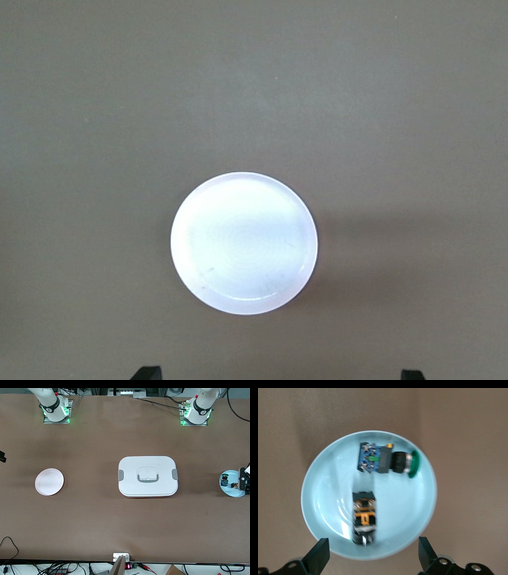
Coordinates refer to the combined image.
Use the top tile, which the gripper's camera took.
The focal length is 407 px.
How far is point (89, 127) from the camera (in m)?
0.499
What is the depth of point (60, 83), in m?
0.488
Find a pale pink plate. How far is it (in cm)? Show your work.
Location: (245, 244)
Edges: (169, 244), (317, 244)
Size in the image = 317 − 169 = 148 px
Real size ≈ 18.6 cm
Depth = focal length × real size ÷ size in the image = 407 × 18.6 ÷ 148 = 51.2 cm
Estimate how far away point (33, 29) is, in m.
0.477
